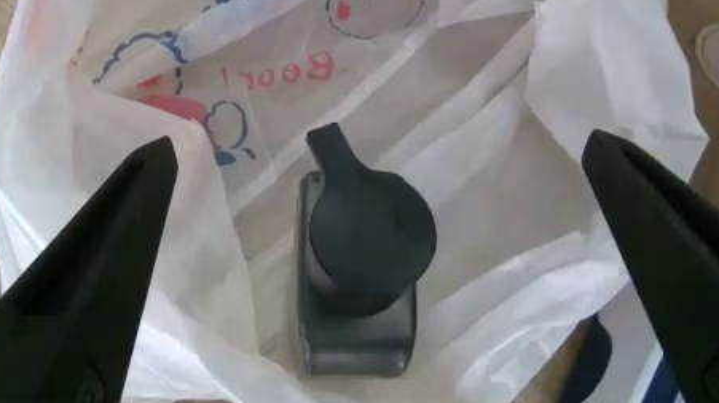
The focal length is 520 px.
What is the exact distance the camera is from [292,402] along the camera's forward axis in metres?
0.178

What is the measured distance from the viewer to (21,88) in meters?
0.172

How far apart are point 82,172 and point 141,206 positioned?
0.484 feet

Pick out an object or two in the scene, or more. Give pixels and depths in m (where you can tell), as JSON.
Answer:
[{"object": "shopping bag", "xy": [131, 83], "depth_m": 0.250}, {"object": "black cap", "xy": [362, 268]}]

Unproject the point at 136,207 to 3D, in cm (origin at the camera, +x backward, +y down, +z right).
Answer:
(-9.5, 0.1, -4.1)

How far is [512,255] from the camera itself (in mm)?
239

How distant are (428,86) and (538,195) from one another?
0.282 ft

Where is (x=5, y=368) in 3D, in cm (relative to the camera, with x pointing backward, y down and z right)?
(-6.6, 2.2, -4.6)

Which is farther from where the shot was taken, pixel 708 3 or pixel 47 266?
pixel 708 3

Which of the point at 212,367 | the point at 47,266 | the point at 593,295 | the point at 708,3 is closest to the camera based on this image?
the point at 47,266

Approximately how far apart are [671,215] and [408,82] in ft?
0.708

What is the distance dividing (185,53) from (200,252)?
103 millimetres

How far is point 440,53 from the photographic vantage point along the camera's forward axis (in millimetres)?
302

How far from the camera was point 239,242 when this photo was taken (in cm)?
25.1

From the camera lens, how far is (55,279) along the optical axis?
0.080m

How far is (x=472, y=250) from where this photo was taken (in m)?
0.250

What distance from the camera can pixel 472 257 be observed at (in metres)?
0.247

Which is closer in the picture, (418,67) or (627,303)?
(627,303)
